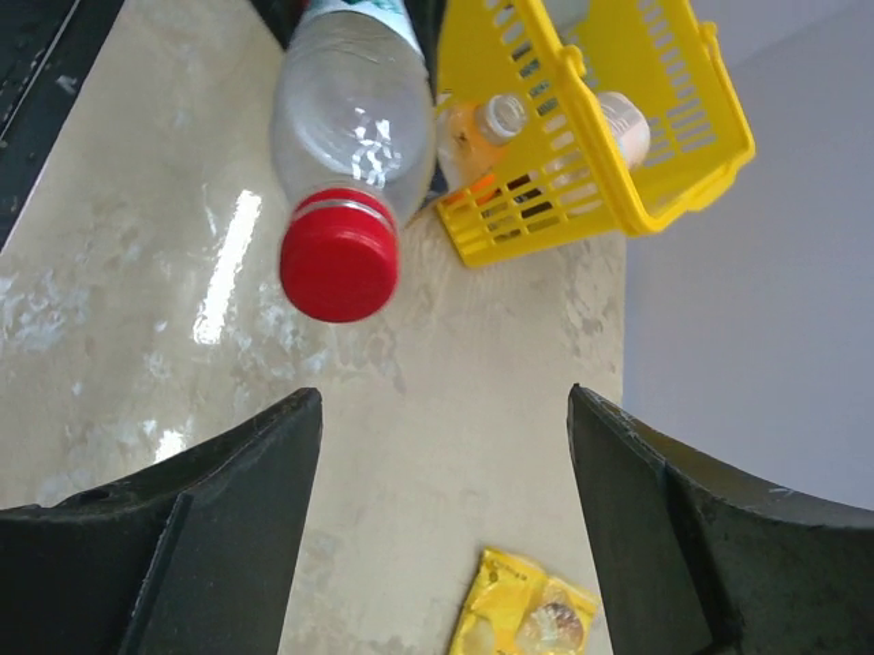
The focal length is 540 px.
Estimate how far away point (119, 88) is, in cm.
43.0
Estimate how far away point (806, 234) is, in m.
0.657
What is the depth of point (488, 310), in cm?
63.6
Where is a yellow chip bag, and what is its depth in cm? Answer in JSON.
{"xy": [520, 610], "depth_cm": 55.8}
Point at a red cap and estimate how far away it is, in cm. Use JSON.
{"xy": [337, 258], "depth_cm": 13.6}
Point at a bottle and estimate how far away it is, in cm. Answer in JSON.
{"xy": [353, 109], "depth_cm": 16.4}
